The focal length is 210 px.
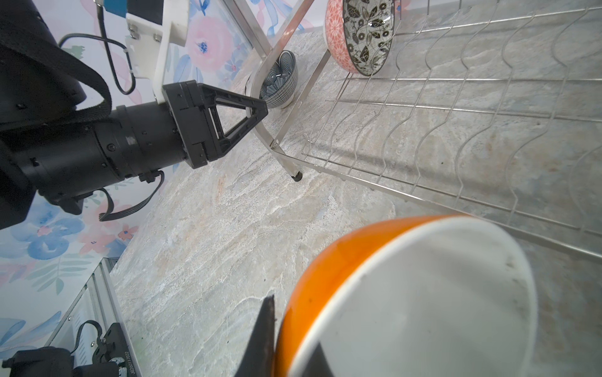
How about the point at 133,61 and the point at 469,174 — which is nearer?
the point at 133,61

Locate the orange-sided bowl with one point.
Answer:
(407,294)

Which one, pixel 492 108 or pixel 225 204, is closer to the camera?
pixel 492 108

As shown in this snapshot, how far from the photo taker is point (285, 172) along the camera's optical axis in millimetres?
361

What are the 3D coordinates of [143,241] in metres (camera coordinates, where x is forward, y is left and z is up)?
(0.499, 0.333, -0.117)

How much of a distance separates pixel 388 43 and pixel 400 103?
78 mm

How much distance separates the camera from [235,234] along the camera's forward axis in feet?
1.18

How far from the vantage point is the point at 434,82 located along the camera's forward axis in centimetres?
29.0

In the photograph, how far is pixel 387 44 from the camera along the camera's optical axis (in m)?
0.29

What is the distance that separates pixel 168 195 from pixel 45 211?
241mm

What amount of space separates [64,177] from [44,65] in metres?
0.07

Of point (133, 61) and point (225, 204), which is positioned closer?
point (133, 61)

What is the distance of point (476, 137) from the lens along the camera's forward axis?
0.24 m

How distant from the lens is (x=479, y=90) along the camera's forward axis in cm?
25.6

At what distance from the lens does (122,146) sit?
0.567ft

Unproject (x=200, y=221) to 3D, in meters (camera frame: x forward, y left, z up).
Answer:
(0.422, 0.168, -0.062)

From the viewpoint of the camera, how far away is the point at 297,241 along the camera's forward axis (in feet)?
0.98

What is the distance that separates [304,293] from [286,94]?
1.198 feet
